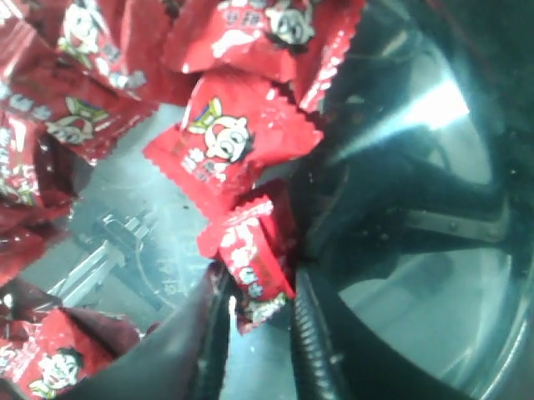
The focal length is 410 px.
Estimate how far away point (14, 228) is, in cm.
12.3
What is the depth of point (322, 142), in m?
0.11
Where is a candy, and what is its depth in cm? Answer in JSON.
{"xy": [239, 129], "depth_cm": 9.5}
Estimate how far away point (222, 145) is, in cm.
9.7
